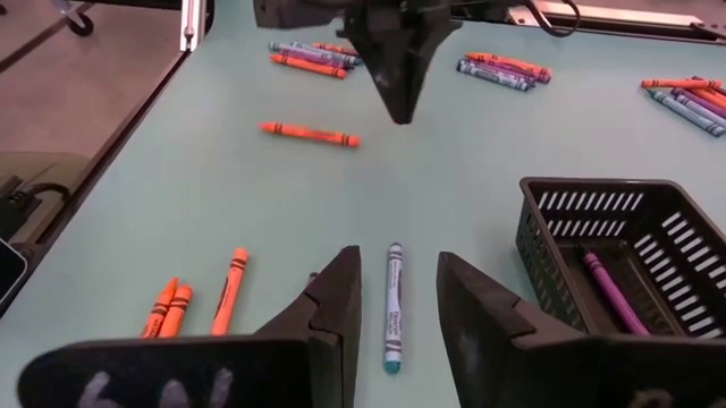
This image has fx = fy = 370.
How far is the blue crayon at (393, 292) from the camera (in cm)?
23.6
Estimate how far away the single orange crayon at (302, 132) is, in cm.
33.3
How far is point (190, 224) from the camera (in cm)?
25.3
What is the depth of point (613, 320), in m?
0.229
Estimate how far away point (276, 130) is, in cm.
32.2
